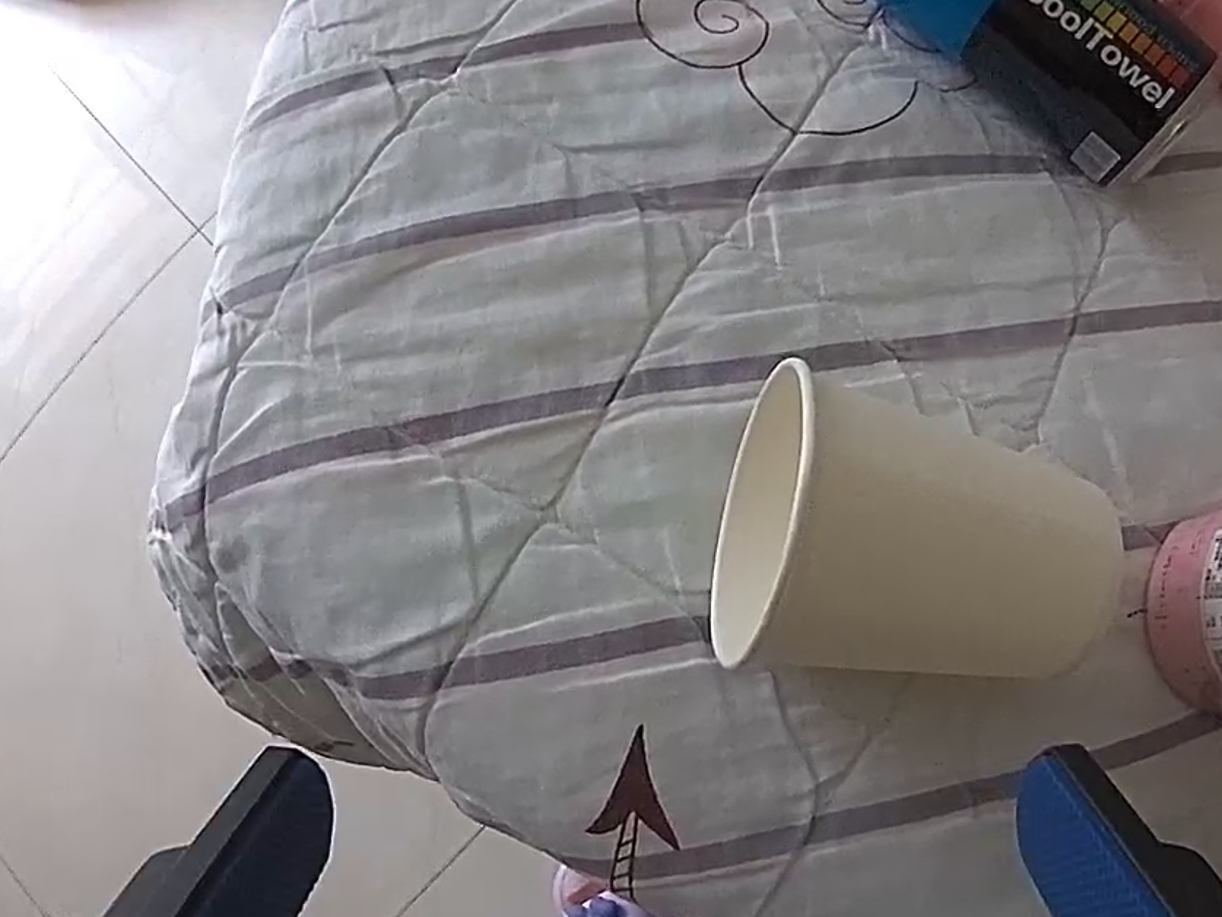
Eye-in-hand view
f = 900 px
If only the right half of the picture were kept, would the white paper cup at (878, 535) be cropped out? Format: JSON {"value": "no"}
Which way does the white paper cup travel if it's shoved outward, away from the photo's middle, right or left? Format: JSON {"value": "right"}
